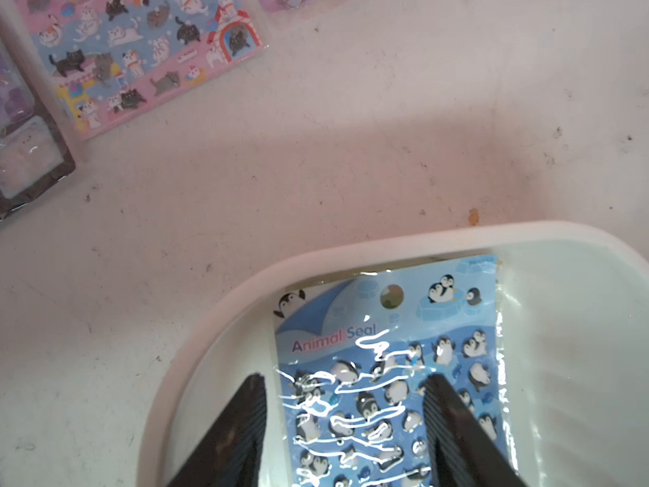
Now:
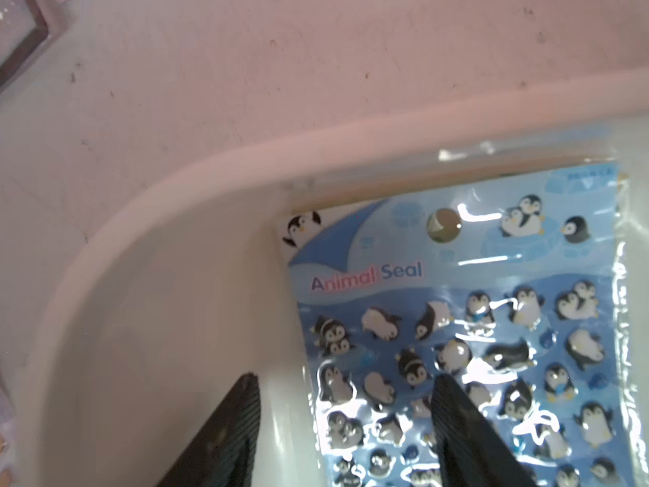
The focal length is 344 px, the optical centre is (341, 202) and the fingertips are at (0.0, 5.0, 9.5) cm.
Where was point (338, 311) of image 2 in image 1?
[312, 366]
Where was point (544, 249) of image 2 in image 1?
[455, 310]
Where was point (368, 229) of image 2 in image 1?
[339, 301]
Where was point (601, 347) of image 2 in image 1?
[488, 374]
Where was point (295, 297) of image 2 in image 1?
[279, 358]
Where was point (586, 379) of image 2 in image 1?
[481, 397]
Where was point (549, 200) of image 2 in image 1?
[458, 277]
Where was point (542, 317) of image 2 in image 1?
[454, 357]
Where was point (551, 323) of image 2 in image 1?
[459, 361]
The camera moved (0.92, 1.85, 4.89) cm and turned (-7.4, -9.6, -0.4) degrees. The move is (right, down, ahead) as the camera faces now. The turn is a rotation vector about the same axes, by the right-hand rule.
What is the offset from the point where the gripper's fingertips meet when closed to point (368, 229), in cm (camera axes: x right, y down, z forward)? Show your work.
Match in image 1: (339, 301)
Lens distortion: small, but non-square pixels can throw off triangulation
Estimated depth: about 10.5 cm
Right of the camera = (x - centre x) * depth / focal length = (368 - 341) * 10.5 / 344 = 0.8 cm
Down from the camera = (y - centre y) * depth / focal length = (229 - 202) * 10.5 / 344 = 0.8 cm
Offset = (right, down, depth) - fingertips = (0.8, 0.8, 10.5) - (0.0, 5.0, 9.5) = (0.8, -4.2, 1.0) cm
Is that point where the fingertips would close? no
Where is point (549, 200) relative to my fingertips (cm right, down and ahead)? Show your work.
Match in image 1: (458, 277)
Lens distortion: small, but non-square pixels can throw off triangulation
Estimated depth: about 10.0 cm
Right of the camera = (x - centre x) * depth / focal length = (549 - 341) * 10.0 / 344 = 6.0 cm
Down from the camera = (y - centre y) * depth / focal length = (200 - 202) * 10.0 / 344 = -0.1 cm
Offset = (right, down, depth) - fingertips = (6.0, -0.1, 10.0) - (0.0, 5.0, 9.5) = (6.0, -5.1, 0.5) cm
Is that point where the fingertips would close? no
